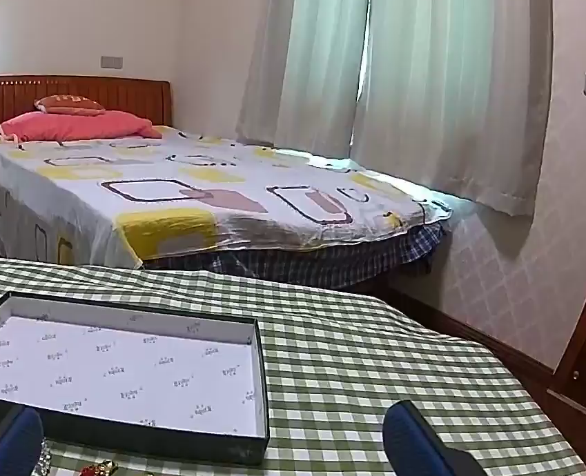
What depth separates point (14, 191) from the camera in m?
1.119

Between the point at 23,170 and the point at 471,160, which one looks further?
the point at 471,160

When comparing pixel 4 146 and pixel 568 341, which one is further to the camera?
pixel 4 146

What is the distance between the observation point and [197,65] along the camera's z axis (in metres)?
2.762

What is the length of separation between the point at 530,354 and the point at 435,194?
0.793 meters

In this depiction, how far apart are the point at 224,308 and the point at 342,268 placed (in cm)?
72.7

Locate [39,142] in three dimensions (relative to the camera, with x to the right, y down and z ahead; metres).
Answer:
(-1.223, -0.517, 1.796)

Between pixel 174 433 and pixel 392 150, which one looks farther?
pixel 392 150

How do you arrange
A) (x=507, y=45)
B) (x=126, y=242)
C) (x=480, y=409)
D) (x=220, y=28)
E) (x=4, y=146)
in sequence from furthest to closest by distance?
(x=220, y=28)
(x=4, y=146)
(x=507, y=45)
(x=126, y=242)
(x=480, y=409)

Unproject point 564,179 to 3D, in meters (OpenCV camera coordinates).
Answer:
(1.083, -0.263, 1.408)

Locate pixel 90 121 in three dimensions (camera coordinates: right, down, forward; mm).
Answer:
(-1094, -689, 2116)

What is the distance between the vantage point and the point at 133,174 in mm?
1124

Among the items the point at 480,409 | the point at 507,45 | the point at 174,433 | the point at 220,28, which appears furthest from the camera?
the point at 220,28

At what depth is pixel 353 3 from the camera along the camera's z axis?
182.0cm

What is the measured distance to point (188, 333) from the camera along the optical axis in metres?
0.497

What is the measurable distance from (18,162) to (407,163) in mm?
1517

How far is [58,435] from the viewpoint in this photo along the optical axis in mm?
289

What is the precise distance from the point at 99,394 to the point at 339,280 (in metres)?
0.980

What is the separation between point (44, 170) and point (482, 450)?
1210 millimetres

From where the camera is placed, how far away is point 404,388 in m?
0.485

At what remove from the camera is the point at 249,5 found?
2.389 meters

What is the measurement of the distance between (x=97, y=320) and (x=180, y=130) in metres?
2.643

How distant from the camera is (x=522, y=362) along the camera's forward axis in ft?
5.109
